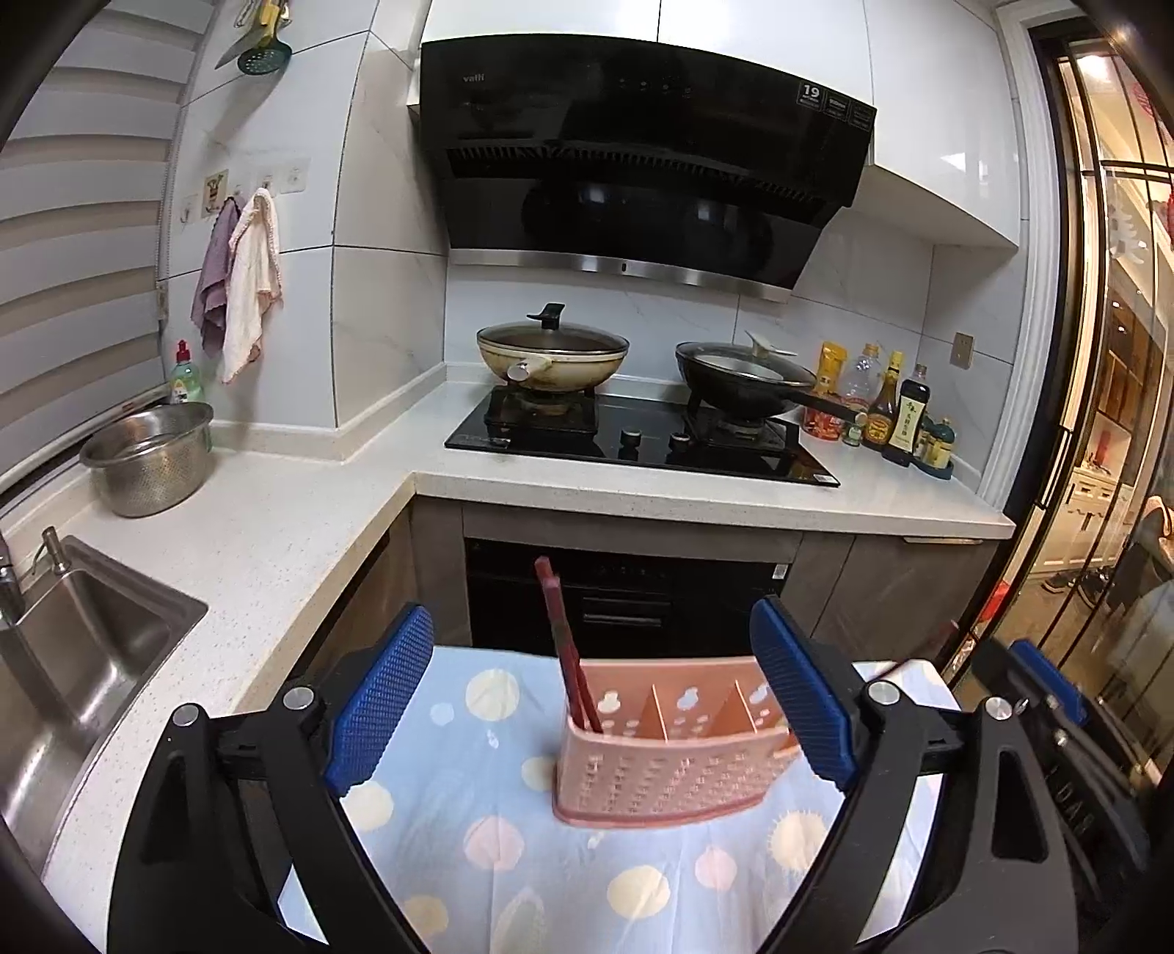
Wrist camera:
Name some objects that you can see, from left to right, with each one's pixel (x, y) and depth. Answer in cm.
- white towel: [254, 283], 52.5 cm
- red chopstick: [583, 712], 23.7 cm
- black range hood: [617, 155], 73.6 cm
- pink plastic utensil holder: [682, 741], 22.3 cm
- black gas stove: [695, 437], 94.5 cm
- black wok: [757, 381], 81.4 cm
- dark sauce bottle: [914, 391], 90.7 cm

